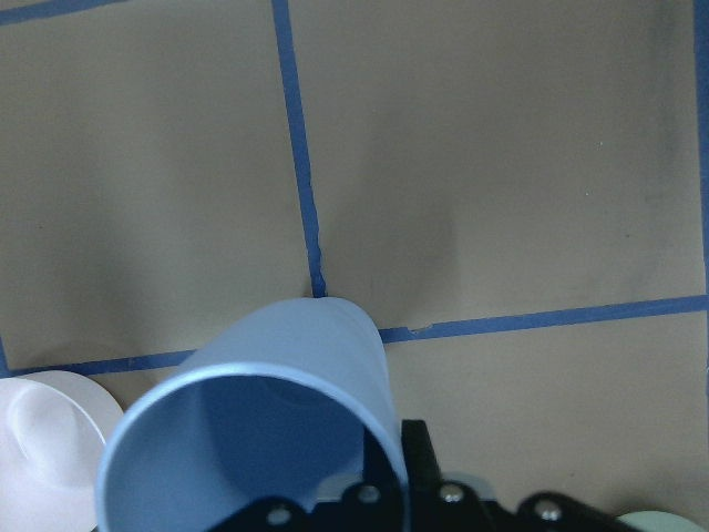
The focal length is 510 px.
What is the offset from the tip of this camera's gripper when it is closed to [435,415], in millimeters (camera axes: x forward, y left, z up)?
(182, -39, -42)

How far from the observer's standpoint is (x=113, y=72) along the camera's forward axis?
12.78 inches

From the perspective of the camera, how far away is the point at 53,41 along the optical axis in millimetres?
325

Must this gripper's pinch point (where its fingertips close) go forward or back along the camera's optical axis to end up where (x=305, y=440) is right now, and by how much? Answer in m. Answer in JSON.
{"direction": "forward", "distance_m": 0.048}

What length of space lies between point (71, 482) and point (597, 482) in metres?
0.37

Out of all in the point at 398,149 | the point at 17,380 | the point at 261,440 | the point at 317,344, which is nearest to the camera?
the point at 317,344

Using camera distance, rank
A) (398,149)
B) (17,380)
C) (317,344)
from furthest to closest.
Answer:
(17,380) > (398,149) > (317,344)

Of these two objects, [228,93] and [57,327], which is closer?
[228,93]

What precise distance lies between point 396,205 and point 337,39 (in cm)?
10.6

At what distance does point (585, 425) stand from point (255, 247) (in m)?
0.24

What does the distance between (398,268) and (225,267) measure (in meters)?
0.11

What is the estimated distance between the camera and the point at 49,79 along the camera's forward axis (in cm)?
32.9

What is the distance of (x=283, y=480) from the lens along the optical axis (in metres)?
0.19

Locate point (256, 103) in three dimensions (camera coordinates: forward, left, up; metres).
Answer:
(0.320, 0.065, 0.099)

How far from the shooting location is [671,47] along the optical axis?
0.29 metres

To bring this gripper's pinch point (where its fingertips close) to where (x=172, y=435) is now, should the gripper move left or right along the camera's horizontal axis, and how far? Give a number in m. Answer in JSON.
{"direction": "left", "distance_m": 0.069}

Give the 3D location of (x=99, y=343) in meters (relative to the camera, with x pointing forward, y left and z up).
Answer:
(0.355, 0.182, -0.056)

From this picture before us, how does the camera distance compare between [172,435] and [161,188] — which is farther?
[161,188]

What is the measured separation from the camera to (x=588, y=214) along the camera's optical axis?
12.32 inches

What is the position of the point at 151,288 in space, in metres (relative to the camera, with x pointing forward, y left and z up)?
(0.345, 0.142, -0.018)

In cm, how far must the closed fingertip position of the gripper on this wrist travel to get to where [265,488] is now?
5.3

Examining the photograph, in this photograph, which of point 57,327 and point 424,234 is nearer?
point 424,234

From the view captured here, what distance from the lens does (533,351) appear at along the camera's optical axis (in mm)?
329

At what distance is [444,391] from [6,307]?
30.9 cm

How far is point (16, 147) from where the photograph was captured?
0.34 m

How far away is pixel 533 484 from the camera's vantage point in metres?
0.34

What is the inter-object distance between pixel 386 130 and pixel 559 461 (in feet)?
0.80
